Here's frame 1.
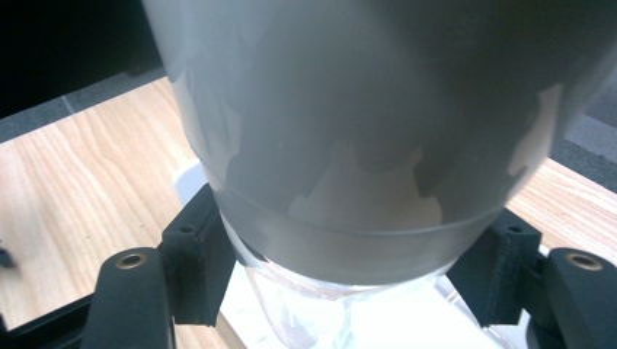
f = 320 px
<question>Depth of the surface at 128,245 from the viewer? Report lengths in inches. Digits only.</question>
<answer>10.6</answer>
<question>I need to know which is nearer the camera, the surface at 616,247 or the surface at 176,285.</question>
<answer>surface at 176,285</answer>
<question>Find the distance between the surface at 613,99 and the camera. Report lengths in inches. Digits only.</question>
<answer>54.1</answer>
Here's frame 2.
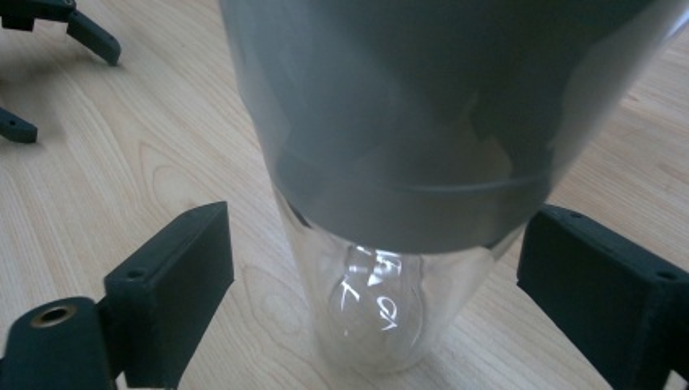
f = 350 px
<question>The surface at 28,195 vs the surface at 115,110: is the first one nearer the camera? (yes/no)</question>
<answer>Yes.</answer>
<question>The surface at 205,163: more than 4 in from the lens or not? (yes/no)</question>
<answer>Yes.</answer>
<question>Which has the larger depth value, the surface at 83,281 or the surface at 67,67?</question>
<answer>surface at 67,67</answer>
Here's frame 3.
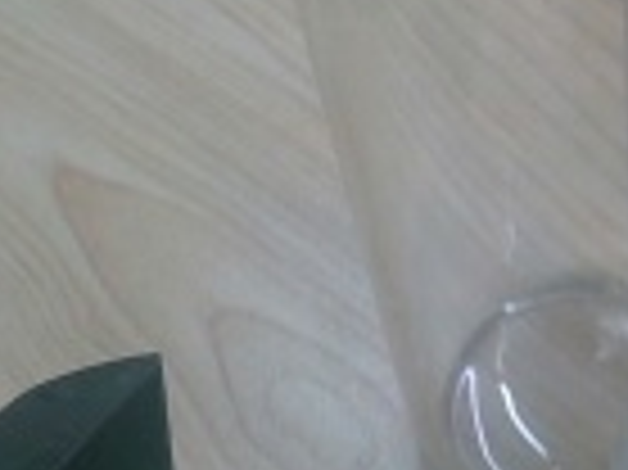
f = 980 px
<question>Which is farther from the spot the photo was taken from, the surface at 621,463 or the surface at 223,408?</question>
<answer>surface at 223,408</answer>
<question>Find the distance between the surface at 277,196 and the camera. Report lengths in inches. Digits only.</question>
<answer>8.2</answer>
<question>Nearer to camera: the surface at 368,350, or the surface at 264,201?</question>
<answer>surface at 368,350</answer>
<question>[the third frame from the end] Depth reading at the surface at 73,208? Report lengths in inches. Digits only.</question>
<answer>11.6</answer>
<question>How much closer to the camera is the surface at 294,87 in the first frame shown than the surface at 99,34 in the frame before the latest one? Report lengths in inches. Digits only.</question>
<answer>9.4</answer>
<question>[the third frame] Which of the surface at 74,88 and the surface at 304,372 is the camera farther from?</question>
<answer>surface at 74,88</answer>
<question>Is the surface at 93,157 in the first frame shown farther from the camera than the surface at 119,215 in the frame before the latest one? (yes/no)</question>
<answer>Yes.</answer>
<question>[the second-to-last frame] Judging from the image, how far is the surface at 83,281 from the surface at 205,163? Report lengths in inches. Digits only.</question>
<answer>3.7</answer>
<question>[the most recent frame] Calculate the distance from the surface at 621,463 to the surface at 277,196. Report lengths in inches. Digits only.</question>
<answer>3.9</answer>
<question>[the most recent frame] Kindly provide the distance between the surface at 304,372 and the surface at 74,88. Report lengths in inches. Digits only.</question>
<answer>4.0</answer>
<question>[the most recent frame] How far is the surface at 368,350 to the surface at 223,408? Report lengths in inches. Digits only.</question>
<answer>1.1</answer>
